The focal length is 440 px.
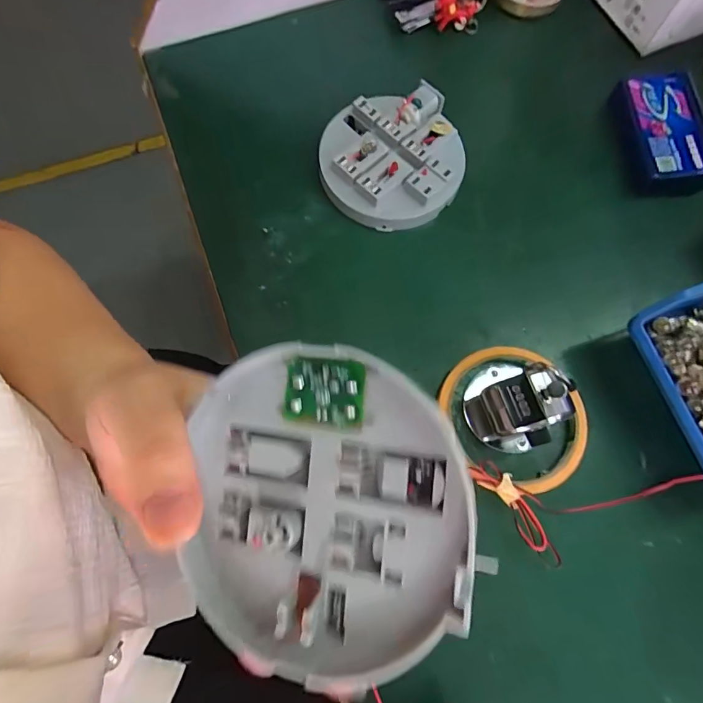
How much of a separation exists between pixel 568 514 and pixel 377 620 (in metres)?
0.170

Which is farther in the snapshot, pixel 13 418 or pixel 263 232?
pixel 263 232

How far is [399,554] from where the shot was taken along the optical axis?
0.144m

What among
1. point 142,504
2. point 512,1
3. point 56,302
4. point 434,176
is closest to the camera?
point 142,504

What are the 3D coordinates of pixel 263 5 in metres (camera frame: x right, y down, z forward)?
(-0.074, -0.287, 0.358)

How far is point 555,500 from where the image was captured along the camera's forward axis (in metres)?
0.267

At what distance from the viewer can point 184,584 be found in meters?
0.337

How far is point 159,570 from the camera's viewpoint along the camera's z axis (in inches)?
12.56

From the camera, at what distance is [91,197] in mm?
1337

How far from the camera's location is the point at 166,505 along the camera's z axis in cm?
13.3

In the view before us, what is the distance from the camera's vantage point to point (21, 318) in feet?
0.797

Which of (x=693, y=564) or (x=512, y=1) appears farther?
(x=512, y=1)

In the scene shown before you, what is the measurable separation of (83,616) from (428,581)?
0.177 m

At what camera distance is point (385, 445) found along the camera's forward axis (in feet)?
0.484

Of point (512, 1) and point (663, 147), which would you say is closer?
point (663, 147)

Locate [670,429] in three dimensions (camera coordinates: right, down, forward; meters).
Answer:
(0.199, 0.048, 0.281)

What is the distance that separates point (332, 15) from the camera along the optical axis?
0.369m

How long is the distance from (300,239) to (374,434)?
202 millimetres

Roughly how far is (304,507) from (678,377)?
221 mm

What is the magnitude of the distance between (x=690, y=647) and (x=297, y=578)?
23.9 centimetres

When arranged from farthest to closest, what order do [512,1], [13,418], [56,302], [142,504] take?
[512,1], [56,302], [13,418], [142,504]

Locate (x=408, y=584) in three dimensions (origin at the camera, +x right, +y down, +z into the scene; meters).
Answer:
(0.018, 0.075, 0.142)

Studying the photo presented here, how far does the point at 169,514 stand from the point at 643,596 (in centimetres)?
26.6
